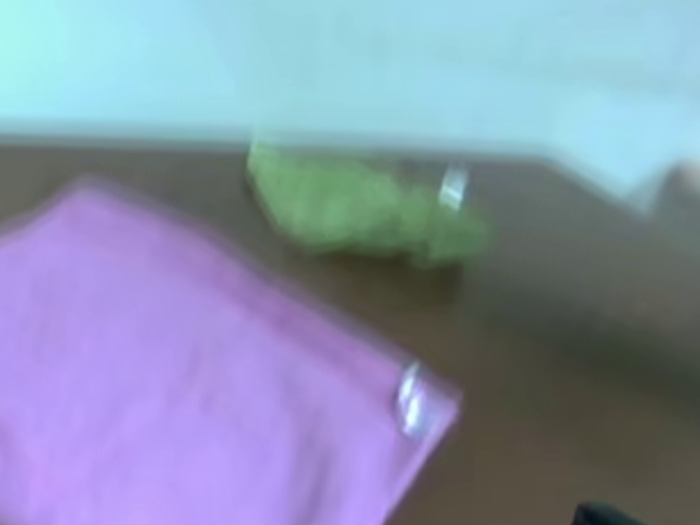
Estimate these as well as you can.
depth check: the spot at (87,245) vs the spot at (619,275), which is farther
spot at (619,275)
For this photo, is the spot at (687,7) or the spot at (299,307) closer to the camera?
spot at (299,307)
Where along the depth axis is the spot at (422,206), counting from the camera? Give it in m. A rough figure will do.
0.66
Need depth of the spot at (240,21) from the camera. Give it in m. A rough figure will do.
0.70
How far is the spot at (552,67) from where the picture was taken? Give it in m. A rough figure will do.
0.99
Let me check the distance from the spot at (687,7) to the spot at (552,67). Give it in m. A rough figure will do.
0.22
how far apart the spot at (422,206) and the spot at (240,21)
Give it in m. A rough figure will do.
0.25
